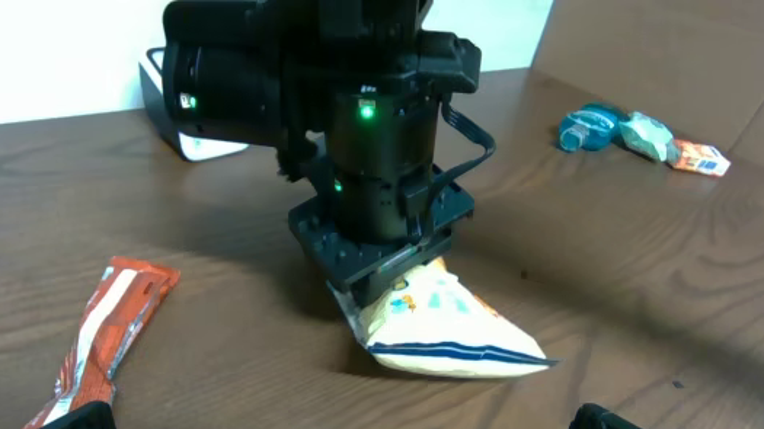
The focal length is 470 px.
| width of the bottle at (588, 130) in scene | 83 mm |
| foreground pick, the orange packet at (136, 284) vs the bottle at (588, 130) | the orange packet |
